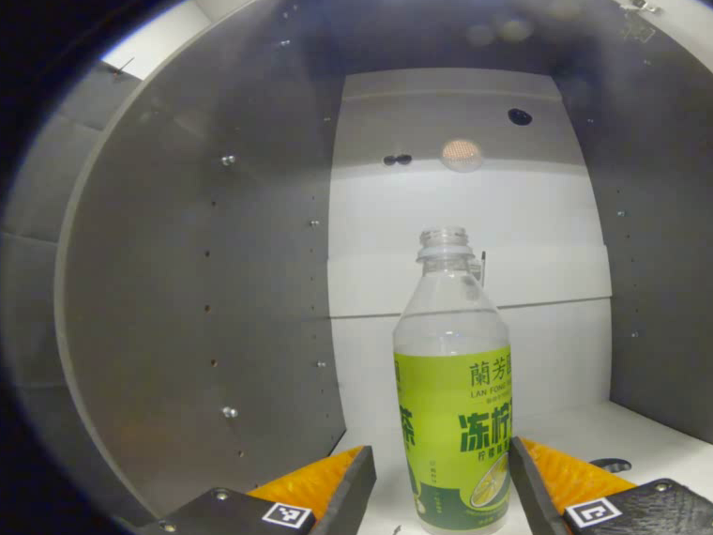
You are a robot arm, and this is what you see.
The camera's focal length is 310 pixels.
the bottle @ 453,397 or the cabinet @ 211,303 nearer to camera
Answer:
Looking at the bottle @ 453,397 and the cabinet @ 211,303, what sits nearer the lens is the bottle.
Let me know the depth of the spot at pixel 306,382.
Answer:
From the lens, the spot at pixel 306,382 is about 24.5 centimetres away.
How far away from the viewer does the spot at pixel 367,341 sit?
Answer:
Looking through the camera, the spot at pixel 367,341 is about 32.7 centimetres away.
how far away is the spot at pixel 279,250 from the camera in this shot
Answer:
The spot at pixel 279,250 appears at a camera distance of 23.4 centimetres.
